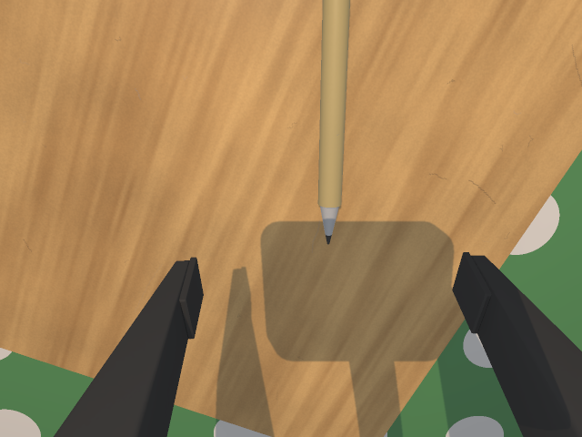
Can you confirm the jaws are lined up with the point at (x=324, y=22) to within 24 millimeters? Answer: no
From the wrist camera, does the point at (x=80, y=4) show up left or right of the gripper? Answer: left
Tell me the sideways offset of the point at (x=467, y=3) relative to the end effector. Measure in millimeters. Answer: right by 48
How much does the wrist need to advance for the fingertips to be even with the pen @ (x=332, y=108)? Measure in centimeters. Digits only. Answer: 5.3
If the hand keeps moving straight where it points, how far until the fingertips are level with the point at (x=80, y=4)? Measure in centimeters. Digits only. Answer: 7.1
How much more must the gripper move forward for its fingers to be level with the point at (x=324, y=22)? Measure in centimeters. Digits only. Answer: 6.2
